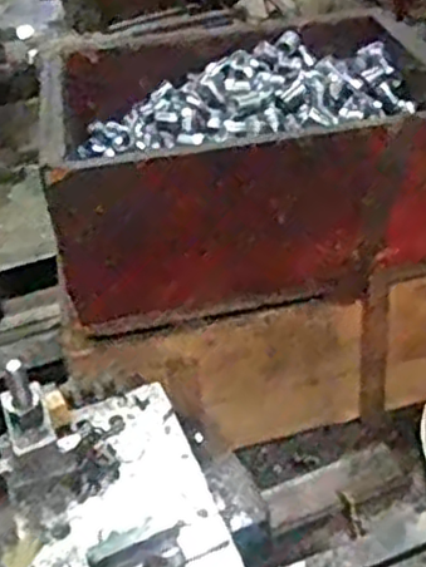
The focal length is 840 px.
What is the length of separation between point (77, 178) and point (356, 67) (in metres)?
0.303

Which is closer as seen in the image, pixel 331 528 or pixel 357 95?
pixel 331 528

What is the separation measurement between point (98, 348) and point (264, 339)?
0.142 metres

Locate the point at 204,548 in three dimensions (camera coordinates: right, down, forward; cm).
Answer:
(-0.4, 14.9, 50.5)

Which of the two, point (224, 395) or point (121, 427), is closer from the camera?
point (121, 427)

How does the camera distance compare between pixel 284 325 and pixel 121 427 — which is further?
pixel 284 325

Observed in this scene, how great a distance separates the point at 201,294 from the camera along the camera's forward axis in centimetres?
69.8

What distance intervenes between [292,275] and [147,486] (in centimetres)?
23.2

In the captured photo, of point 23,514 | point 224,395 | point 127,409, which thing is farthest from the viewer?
point 224,395

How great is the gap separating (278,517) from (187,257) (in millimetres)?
204

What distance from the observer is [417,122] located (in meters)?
0.639

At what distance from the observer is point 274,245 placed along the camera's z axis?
67.8 centimetres

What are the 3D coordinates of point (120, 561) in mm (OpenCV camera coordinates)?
(-49, 148, 482)

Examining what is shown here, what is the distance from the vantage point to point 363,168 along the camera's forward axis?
2.160 ft

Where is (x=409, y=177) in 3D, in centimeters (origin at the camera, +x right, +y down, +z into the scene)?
(16.1, -8.6, 67.5)

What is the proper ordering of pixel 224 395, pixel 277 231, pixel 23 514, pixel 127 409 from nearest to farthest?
pixel 23 514
pixel 127 409
pixel 277 231
pixel 224 395

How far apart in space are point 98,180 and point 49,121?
86mm

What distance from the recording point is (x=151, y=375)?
2.416ft

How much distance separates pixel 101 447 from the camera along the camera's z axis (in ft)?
1.842

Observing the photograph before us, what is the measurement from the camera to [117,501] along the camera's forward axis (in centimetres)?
53.3

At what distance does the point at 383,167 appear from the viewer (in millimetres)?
661

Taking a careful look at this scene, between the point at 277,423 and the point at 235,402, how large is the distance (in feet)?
0.169

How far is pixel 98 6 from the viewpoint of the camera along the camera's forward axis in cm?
130.9
